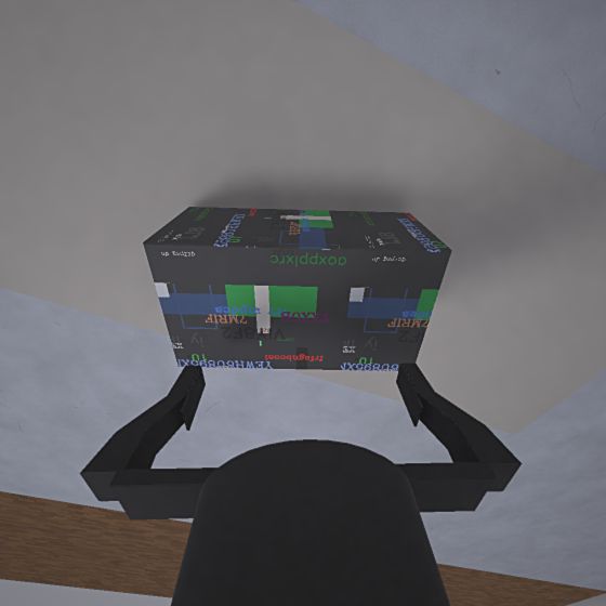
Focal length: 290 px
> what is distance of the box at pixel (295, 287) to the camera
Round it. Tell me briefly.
Close to 16 centimetres.
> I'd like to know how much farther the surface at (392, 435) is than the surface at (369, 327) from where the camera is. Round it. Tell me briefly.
Approximately 18 centimetres.
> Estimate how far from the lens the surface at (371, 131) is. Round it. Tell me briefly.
Approximately 18 centimetres.
